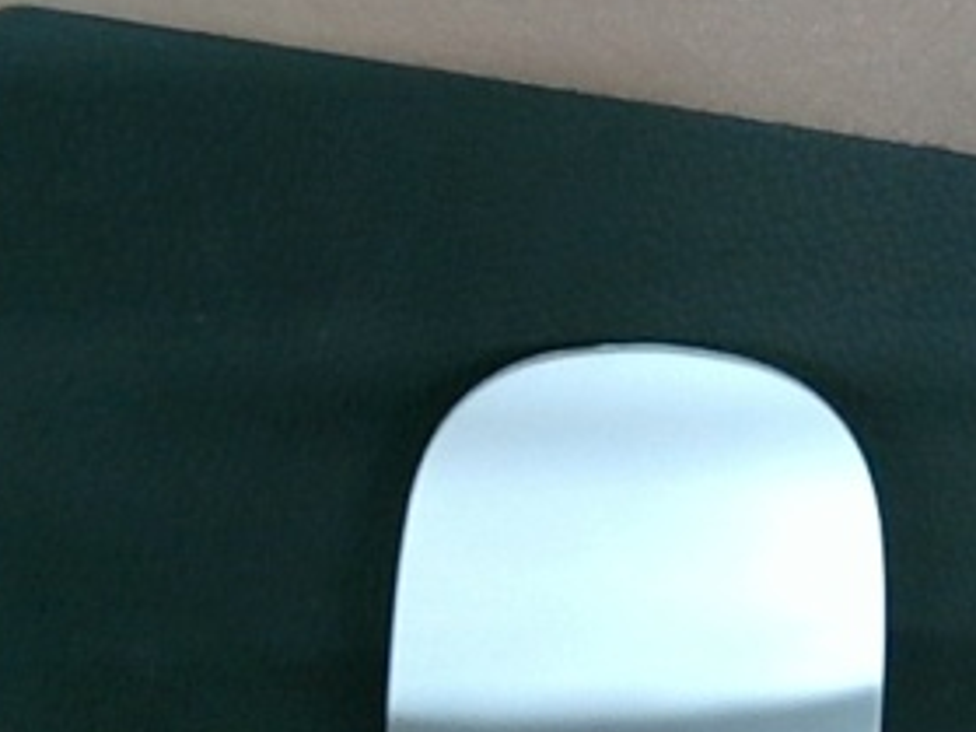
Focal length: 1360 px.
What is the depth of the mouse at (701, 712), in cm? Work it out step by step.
Actual size ≈ 6.2 cm
Edge pixels: (386, 712), (879, 712)
Apparent size = 879 - 386 = 493 px
Distance from the camera = focal length × actual size / apparent size = 1360 × 6.2 / 493 = 17.1 cm
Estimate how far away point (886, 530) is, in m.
0.177
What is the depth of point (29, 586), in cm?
16.8
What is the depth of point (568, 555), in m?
0.165
